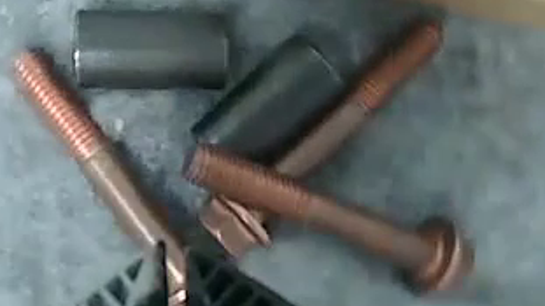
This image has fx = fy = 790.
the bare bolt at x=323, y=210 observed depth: 0.178 meters
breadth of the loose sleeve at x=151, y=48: 0.018 meters
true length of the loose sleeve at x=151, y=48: 0.035 meters
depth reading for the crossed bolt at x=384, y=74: 0.185 meters
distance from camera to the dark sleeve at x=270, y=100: 0.179 meters
